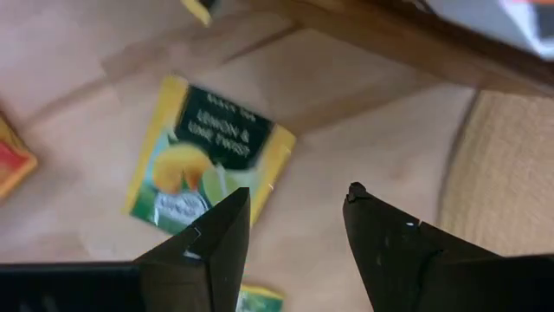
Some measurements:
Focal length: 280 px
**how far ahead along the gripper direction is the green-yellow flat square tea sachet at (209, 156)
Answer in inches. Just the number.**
1.2

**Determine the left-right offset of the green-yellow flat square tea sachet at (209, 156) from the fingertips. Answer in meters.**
left 0.042

